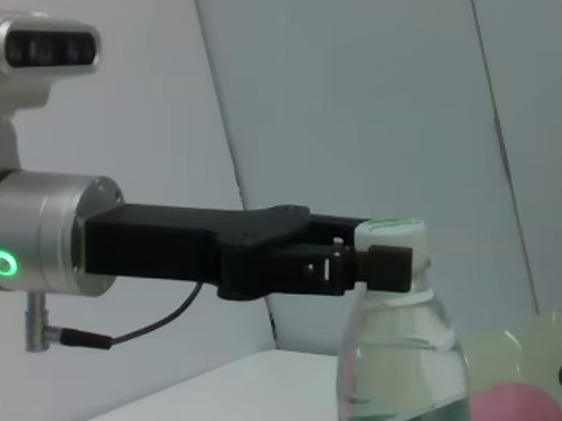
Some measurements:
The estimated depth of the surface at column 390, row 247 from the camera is 42 centimeters.
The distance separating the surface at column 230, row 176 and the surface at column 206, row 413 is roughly 27 centimeters.
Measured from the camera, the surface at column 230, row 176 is 102 centimeters away.
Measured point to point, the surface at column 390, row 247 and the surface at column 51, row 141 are 57 centimeters apart.
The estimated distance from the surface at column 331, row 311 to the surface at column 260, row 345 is 13 centimeters.
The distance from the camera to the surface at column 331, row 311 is 93 centimeters.
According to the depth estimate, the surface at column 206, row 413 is 85 centimeters from the camera.
